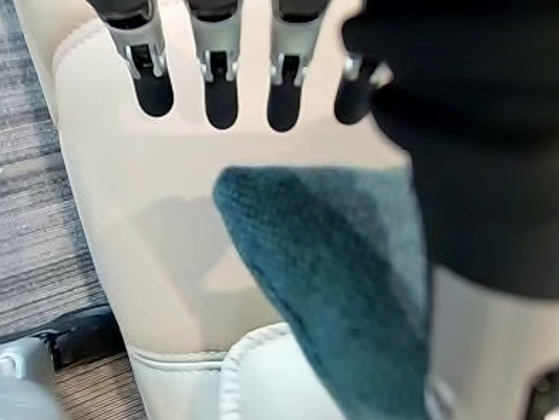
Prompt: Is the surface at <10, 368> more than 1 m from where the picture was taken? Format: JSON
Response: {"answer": false}

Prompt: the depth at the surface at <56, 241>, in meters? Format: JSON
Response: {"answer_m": 0.616}

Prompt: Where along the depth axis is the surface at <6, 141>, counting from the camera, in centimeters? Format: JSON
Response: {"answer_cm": 60.5}

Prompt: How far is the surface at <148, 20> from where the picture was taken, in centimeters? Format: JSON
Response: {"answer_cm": 14.4}

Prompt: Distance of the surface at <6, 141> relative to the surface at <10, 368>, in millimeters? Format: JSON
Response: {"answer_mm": 304}

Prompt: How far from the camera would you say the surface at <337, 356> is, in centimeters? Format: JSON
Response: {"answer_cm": 13.0}

